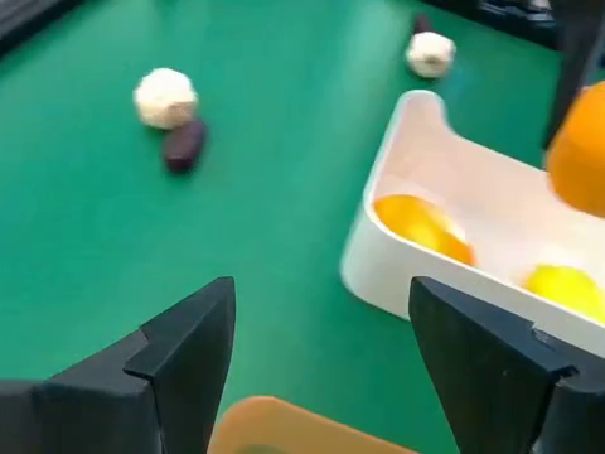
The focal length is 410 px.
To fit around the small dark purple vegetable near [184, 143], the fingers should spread 27 millimeters.
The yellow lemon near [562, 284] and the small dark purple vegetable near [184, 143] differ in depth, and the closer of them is the yellow lemon.
